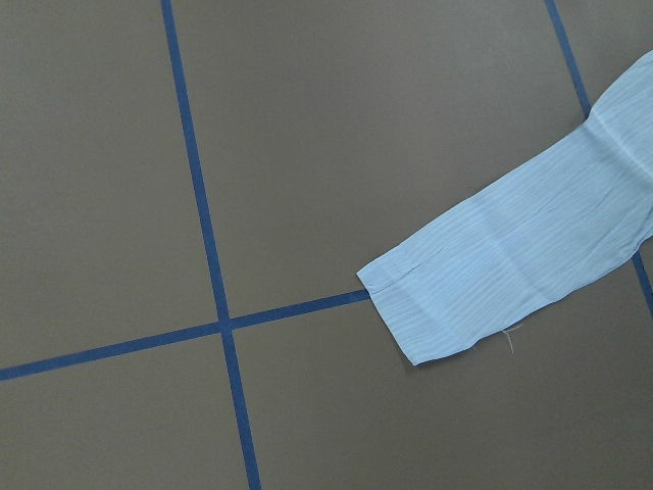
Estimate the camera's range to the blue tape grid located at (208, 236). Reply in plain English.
The camera sees the blue tape grid located at (208, 236) at a depth of 443 mm.

